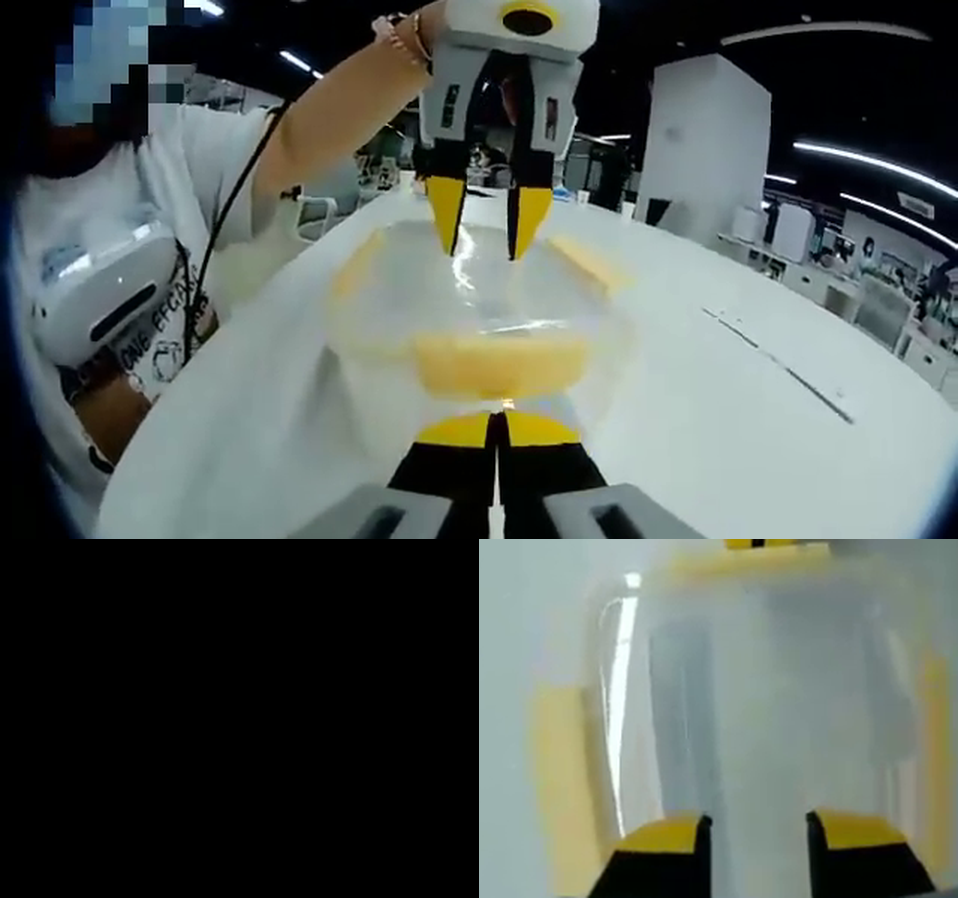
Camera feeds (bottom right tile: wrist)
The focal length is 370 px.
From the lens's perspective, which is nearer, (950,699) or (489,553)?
(950,699)

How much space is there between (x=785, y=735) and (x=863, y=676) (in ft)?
0.187

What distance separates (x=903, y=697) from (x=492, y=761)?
28.5 centimetres

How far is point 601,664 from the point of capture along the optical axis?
21.8 centimetres

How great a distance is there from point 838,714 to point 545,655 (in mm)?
189

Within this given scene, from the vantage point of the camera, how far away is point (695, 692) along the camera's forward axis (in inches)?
8.36

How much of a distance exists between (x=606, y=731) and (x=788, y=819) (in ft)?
0.401

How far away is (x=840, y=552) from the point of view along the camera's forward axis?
19.4cm

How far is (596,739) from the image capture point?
0.223 meters

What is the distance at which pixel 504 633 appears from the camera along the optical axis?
226mm

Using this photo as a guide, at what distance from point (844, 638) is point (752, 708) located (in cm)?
6.7

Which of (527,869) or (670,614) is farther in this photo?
(527,869)

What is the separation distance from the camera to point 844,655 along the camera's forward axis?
20.0cm

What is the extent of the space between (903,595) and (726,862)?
0.650ft

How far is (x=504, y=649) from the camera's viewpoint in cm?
22.7

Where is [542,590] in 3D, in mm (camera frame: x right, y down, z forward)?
(-123, -81, 219)

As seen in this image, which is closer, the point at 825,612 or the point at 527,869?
the point at 825,612

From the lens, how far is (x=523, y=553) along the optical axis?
219mm

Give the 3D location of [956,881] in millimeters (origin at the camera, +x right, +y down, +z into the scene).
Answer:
(164, 128, 205)

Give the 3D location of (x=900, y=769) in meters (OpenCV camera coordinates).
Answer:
(0.108, 0.034, 0.203)

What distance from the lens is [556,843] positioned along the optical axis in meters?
0.235
